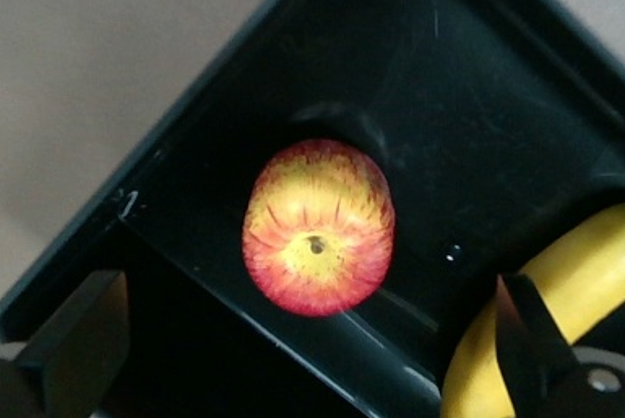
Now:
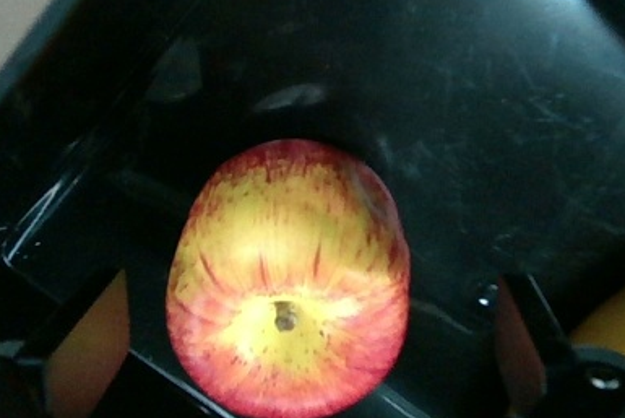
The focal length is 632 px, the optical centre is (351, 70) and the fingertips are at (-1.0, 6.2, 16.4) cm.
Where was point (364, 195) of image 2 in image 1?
[367, 175]
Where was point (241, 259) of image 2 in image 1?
[292, 208]
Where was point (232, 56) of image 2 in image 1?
[283, 83]
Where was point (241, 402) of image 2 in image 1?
[286, 299]
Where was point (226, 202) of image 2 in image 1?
[282, 175]
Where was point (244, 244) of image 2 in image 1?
[294, 199]
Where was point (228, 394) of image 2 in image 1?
[279, 293]
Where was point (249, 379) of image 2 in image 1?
[293, 284]
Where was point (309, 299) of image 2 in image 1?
[332, 235]
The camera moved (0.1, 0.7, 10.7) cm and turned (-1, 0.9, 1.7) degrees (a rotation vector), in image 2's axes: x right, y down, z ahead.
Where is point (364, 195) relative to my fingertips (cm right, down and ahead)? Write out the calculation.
Match in image 1: (367, 175)
Lens distortion: small
With the camera's turn undone = (367, 175) rotated by (1, -0.9, -1.7) degrees = (360, 163)
Shift in y = 163 − 195 = -32 px
Pixels from centre = 163 − 70 = 93 px
Depth = (focal length × move down − pixels from centre × move ahead) / shift = (632 × 0.7 − 93 × 10.7) / (-32) = (442.4 − 995.1) / (-32) = -552.7 / (-32) = 17.3 cm
Right of the camera = (x − centre x) × depth / focal length = (364 − 351) × 17.3 / 632 = 0.4 cm
Down from the camera = (y − centre y) × depth / focal length = (195 − 70) × 17.3 / 632 = 3.4 cm
From the fingertips = (right, down, depth) − fingertips = (0.4, 3.4, 17.3) − (-1.0, 6.2, 16.4) = (1.4, -2.8, 0.9) cm
Would the fingertips close on that exact spot? no
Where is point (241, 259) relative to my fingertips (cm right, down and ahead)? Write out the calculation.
Match in image 1: (292, 208)
Lens distortion: small
With the camera's turn undone = (292, 208) rotated by (1, -0.9, -1.7) degrees = (286, 199)
Shift in y = 199 − 259 = -60 px
Pixels from centre = 199 − 70 = 129 px
Depth = (focal length × move down − pixels from centre × move ahead) / shift = (632 × 0.7 − 129 × 10.7) / (-60) = (442.4 − 1380.3) / (-60) = -937.9 / (-60) = 15.6 cm
Right of the camera = (x − centre x) × depth / focal length = (241 − 351) × 15.6 / 632 = -2.7 cm
Down from the camera = (y − centre y) × depth / focal length = (259 − 70) × 15.6 / 632 = 4.7 cm
From the fingertips = (right, down, depth) − fingertips = (-2.7, 4.7, 15.6) − (-1.0, 6.2, 16.4) = (-1.7, -1.5, -0.8) cm
Would the fingertips close on that exact spot? maybe
